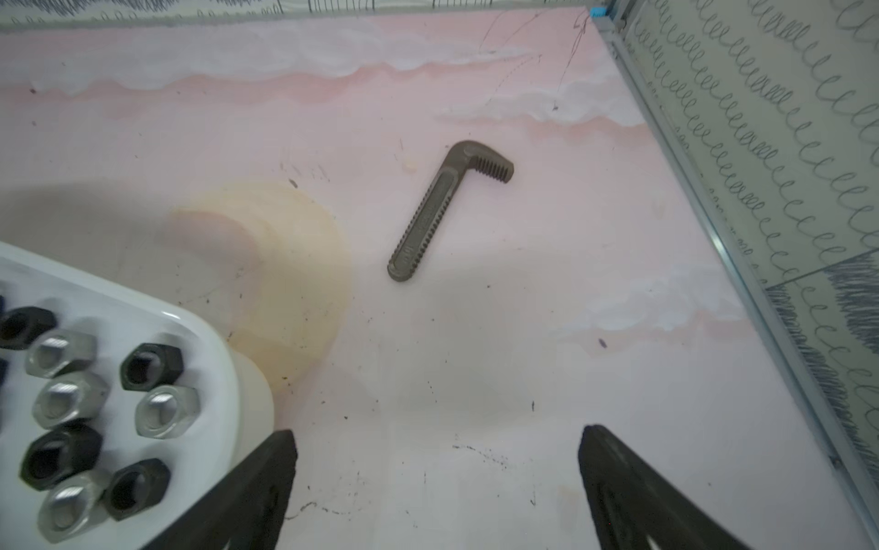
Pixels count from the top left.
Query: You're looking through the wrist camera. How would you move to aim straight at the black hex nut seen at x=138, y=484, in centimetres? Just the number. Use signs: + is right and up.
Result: [-15, -7]
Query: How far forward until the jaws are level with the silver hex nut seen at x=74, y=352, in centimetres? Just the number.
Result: 7
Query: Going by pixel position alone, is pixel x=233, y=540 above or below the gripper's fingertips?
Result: below
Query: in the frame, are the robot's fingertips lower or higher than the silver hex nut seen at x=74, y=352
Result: lower
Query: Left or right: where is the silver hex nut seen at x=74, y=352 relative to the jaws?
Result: left
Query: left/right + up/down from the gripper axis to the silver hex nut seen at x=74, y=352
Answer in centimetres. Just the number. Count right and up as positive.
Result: [-20, -3]
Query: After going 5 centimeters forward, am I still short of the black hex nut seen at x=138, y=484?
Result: nope
